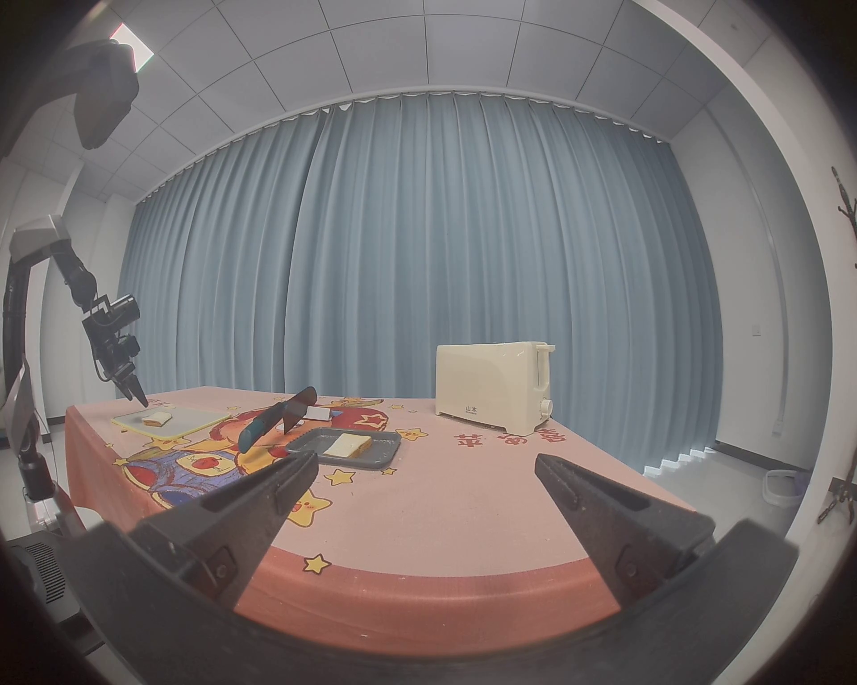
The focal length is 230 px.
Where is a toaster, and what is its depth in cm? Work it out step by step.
Pixel: (498, 386)
Edges: (493, 426), (495, 344)
Size in pixels = √((495 - 493)² + (426 - 344)²) = 82 px
Actual size ≈ 14.8 cm
Distance from the camera = focal length · actual size / size in pixels = 230 · 14.8 / 82 = 41.5 cm
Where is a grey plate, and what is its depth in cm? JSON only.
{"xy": [376, 457], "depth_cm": 29.3}
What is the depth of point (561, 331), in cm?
116.4
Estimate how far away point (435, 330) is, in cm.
118.9
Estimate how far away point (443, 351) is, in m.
0.51
